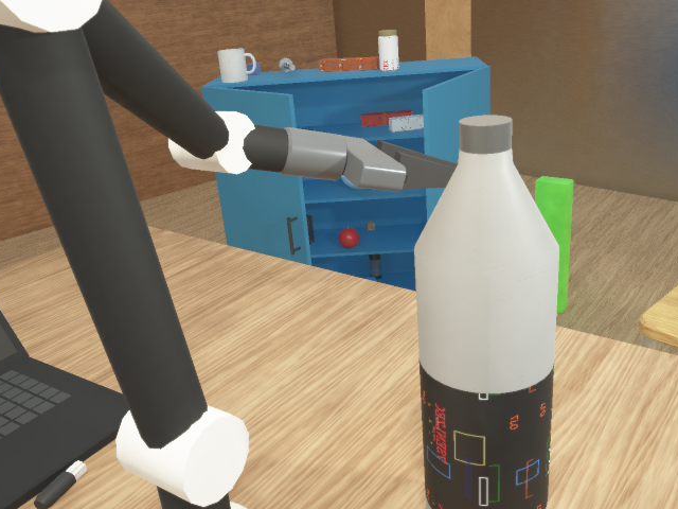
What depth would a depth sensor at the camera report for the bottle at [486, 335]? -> 0.371m
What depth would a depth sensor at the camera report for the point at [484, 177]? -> 0.361m
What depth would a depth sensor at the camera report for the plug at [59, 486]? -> 0.560m
